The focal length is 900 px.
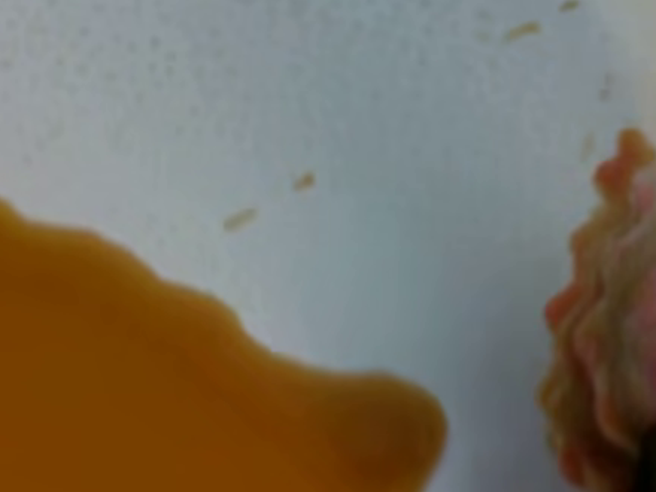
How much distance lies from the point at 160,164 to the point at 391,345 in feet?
0.182

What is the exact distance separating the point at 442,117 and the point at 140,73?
61 millimetres

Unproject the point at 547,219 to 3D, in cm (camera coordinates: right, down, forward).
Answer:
(4.5, -0.5, 18.6)

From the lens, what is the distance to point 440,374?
0.564 ft

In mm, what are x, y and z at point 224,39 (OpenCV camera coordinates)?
(-21, -41, 182)

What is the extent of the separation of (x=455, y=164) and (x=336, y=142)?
0.99 inches

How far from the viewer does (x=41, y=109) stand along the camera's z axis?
171 mm

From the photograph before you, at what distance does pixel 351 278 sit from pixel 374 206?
0.052ft

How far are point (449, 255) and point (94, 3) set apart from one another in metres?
0.085

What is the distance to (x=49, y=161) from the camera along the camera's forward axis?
169 mm

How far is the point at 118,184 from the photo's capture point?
170 mm

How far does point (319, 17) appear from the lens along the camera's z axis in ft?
0.617

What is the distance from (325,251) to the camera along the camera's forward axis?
0.572 ft

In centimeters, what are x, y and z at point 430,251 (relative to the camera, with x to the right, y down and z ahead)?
(2.0, 0.1, 17.9)

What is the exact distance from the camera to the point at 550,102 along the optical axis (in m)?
0.194

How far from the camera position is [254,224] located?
17.3 cm

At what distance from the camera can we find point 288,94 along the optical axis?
0.182 metres

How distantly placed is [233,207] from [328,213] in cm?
1.9
